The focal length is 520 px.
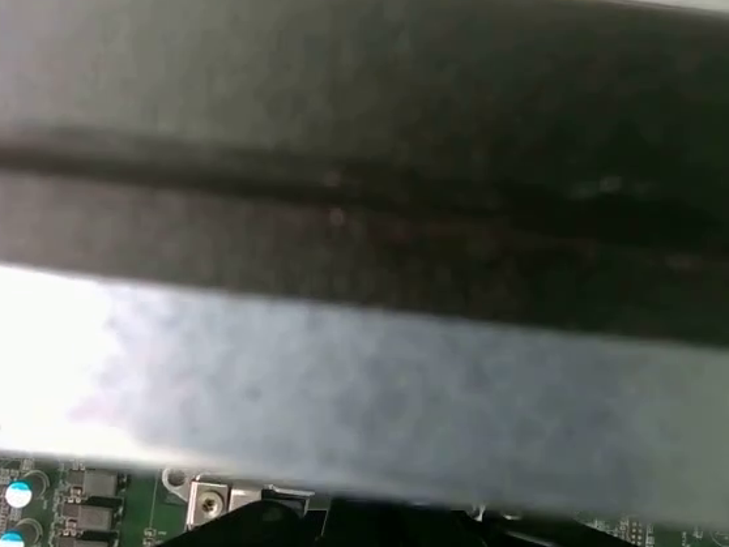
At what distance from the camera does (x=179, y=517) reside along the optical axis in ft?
0.527

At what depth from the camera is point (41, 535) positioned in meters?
0.157

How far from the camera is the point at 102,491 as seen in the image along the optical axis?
0.508 ft

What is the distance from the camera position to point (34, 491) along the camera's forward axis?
0.155 metres

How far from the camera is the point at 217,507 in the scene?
15.7cm
